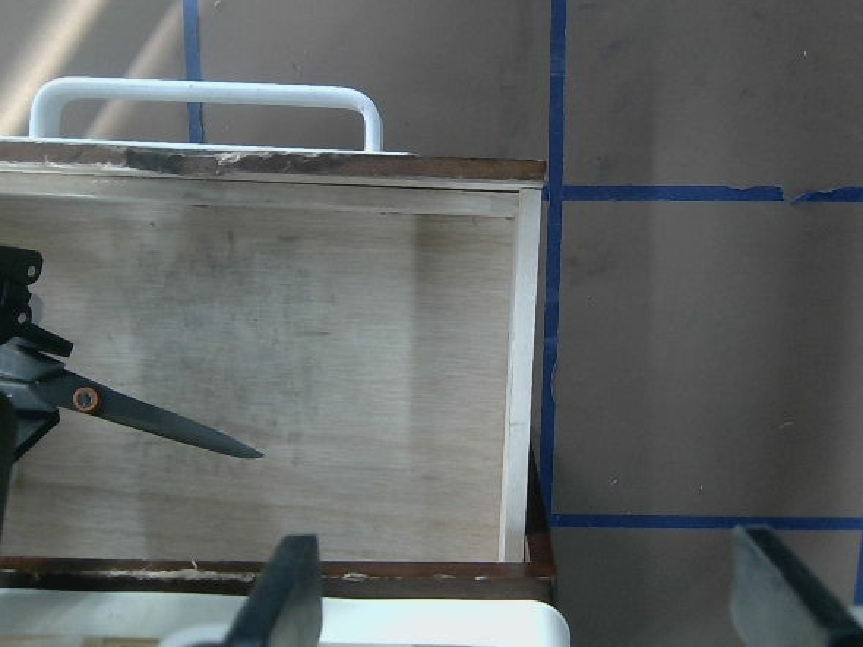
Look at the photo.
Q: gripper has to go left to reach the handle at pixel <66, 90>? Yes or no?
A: yes
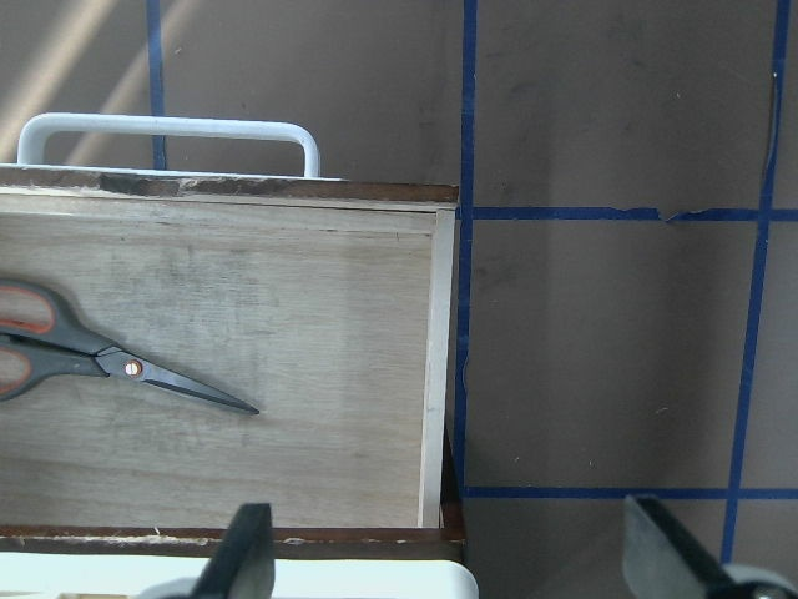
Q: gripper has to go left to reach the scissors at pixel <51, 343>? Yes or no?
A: yes
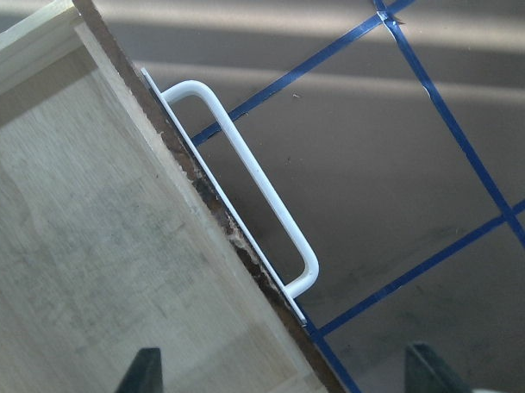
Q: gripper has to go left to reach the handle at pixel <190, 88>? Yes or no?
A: yes
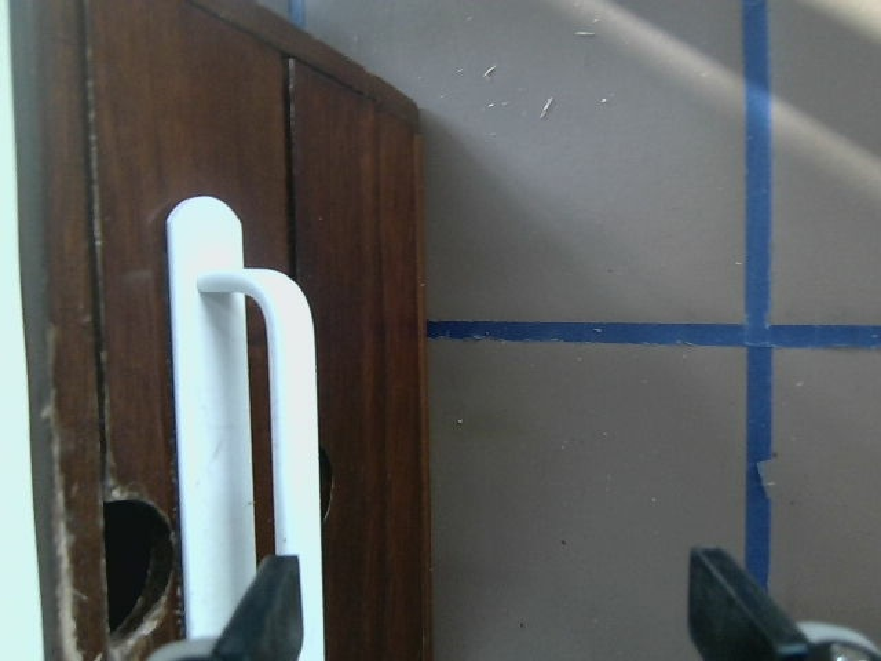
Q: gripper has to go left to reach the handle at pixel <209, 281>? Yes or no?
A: yes
